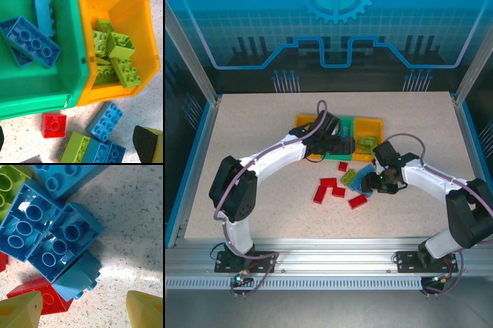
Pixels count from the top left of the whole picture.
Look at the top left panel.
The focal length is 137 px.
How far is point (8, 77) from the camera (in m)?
0.192
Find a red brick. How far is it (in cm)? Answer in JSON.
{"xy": [54, 125], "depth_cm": 19.4}
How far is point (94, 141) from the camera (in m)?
0.208
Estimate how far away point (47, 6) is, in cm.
18.9
